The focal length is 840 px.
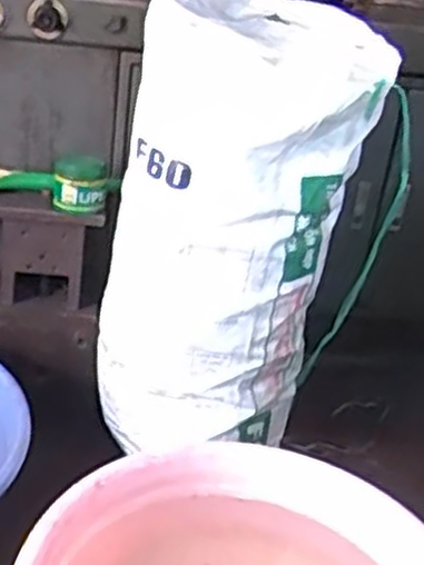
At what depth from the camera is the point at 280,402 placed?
1673 millimetres

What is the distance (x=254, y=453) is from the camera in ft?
3.157

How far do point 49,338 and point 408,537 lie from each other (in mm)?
1035

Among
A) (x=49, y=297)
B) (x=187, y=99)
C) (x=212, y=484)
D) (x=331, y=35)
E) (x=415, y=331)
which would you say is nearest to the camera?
(x=212, y=484)

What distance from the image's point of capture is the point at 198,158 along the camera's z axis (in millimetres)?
1379

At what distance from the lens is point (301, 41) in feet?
5.184

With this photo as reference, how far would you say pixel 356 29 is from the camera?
1528 mm

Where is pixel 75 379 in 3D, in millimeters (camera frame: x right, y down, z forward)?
(-284, 202, 1725)

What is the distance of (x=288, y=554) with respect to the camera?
0.935m

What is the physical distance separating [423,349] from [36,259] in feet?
3.184

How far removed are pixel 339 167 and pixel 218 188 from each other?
0.227 metres

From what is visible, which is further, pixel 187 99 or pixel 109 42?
pixel 109 42

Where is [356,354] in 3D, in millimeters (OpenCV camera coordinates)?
(359, 180, 2118)

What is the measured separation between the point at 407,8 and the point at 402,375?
0.879 metres

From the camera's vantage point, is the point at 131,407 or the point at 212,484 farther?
the point at 131,407

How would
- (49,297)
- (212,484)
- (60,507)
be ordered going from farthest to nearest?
1. (49,297)
2. (212,484)
3. (60,507)

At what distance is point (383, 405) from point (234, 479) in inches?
50.89

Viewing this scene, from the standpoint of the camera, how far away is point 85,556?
91.8cm

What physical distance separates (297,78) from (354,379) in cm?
100.4

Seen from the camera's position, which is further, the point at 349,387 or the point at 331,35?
the point at 349,387

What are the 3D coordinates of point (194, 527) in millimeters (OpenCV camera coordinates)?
(-21, 281, 960)

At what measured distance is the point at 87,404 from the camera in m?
1.700

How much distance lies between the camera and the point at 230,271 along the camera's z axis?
142.6cm
